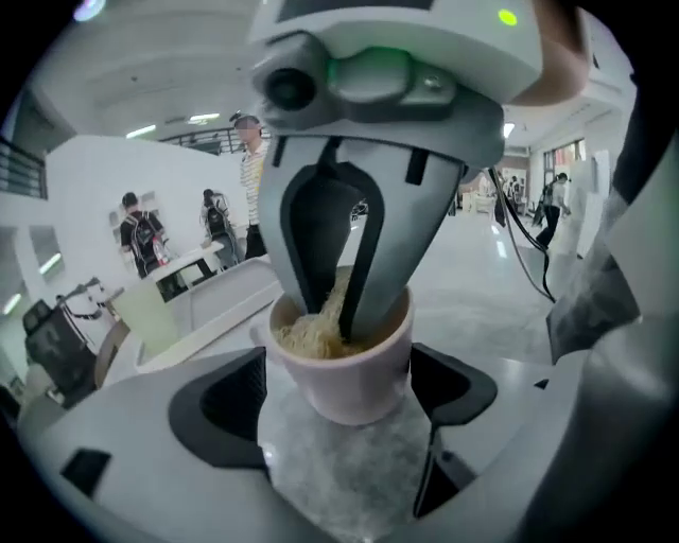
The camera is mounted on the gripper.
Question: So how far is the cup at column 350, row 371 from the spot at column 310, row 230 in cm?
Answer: My estimate is 8.7 cm.

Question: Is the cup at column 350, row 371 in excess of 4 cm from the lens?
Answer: yes

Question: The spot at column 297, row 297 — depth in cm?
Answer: The spot at column 297, row 297 sits about 10.5 cm away.

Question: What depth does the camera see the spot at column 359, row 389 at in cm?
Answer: About 6.7 cm from the camera.

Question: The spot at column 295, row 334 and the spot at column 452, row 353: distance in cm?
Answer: Around 14.8 cm, point to point.

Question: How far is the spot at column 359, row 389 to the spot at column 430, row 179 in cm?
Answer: Just about 10.4 cm.

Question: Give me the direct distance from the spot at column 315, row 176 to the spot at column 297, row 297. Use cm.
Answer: 7.7 cm

